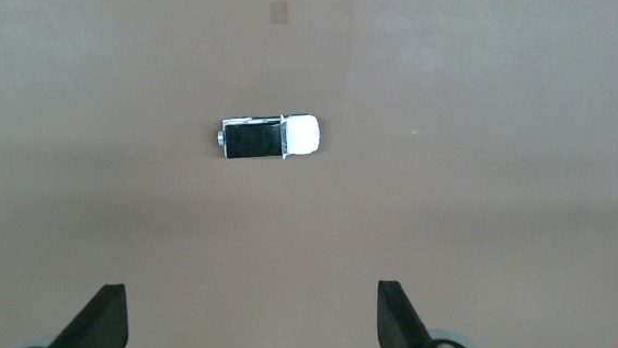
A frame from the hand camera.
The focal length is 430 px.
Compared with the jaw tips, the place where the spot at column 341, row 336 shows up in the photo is lower.
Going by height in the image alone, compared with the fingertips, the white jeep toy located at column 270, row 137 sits higher.
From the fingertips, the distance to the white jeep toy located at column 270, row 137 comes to 37.4 centimetres.
